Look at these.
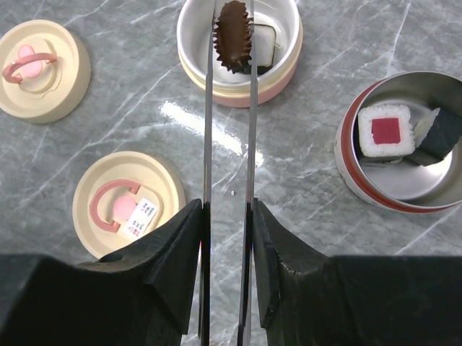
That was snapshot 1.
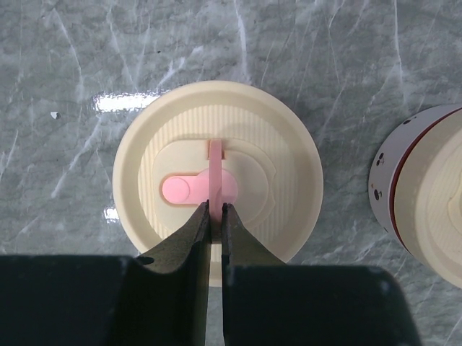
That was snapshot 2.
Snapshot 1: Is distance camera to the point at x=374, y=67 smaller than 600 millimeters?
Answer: yes
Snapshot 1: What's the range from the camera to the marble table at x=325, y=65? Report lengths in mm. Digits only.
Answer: 290
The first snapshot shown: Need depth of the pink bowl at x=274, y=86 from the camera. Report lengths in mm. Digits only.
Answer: 255
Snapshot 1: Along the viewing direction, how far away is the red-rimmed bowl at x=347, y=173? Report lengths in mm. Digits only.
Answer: 245
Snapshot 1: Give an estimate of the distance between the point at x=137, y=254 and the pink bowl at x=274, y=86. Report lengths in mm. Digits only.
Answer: 212
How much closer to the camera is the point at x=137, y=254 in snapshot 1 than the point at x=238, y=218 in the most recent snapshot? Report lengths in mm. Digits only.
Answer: 41
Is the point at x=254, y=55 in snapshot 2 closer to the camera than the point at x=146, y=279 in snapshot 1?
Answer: no
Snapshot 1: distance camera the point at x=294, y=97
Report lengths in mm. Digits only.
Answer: 291
